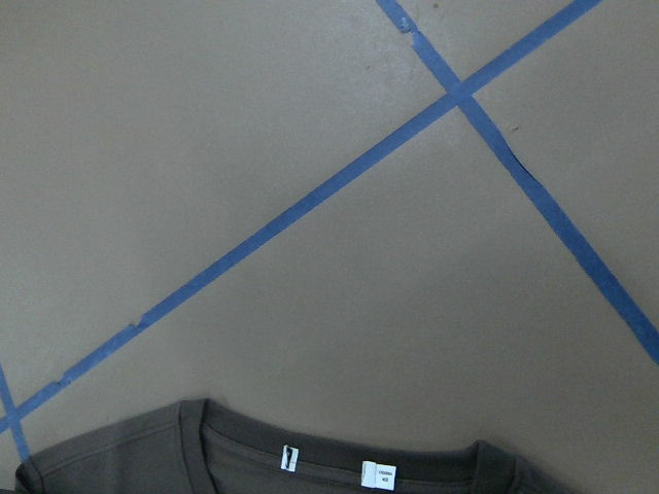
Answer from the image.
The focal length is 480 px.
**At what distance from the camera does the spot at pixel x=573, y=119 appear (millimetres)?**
~261 millimetres.

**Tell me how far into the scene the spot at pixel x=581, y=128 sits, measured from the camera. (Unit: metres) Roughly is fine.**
~0.26 metres.

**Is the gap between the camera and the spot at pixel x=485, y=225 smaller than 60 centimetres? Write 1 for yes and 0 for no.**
1

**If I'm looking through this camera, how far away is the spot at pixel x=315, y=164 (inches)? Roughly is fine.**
~12 inches.

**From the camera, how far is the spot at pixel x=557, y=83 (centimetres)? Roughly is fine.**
~27 centimetres.

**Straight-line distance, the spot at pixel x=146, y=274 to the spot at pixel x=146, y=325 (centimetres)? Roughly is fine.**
~4 centimetres.

